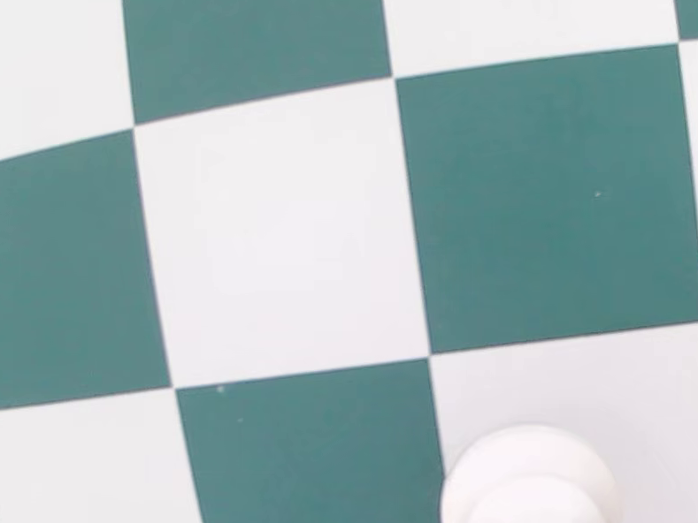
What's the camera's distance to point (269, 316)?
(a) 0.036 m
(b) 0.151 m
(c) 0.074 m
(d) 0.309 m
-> b
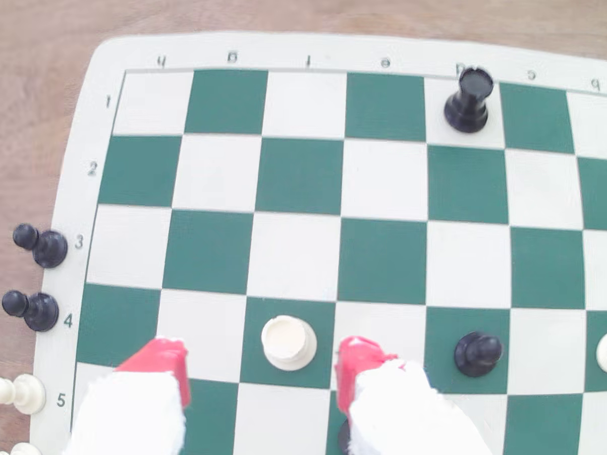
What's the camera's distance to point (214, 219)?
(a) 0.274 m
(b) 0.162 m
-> a
